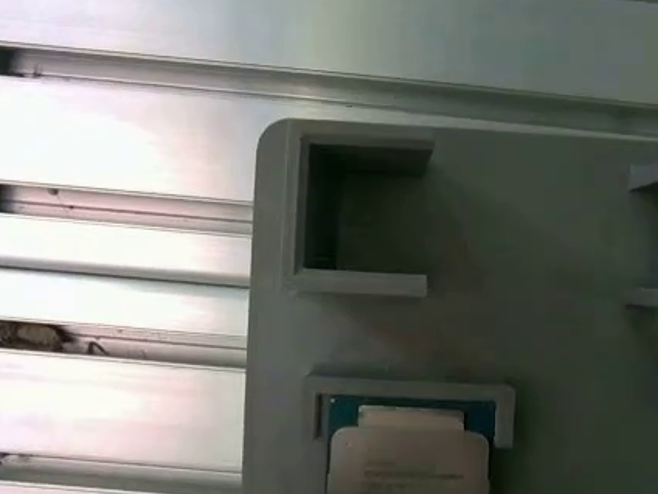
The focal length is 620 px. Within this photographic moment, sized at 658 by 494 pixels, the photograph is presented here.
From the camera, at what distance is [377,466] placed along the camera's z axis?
15.9cm

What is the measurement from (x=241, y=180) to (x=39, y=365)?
0.082 meters

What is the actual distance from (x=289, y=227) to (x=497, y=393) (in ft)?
0.237

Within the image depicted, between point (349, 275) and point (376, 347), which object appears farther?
point (376, 347)

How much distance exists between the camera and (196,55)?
0.189 metres

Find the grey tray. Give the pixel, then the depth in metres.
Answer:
(596, 382), 0.169 metres

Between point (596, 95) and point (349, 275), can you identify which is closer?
point (349, 275)

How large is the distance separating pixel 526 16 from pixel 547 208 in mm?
58

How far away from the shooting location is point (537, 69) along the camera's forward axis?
181 mm

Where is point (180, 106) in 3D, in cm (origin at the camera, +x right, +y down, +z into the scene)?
(-4.3, -4.1, 18.9)

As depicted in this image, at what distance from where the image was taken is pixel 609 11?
0.180 metres

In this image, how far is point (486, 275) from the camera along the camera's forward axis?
0.567 feet

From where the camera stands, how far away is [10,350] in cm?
19.0

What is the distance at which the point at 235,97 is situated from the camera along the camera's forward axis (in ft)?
0.615

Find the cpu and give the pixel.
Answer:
[407, 480]

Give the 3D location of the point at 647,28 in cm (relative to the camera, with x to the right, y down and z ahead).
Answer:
(9.5, -6.5, 17.8)

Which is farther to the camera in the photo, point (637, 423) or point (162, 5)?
point (162, 5)

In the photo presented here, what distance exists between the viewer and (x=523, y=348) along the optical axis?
17.1 cm

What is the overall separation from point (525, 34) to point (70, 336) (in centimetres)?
16.3
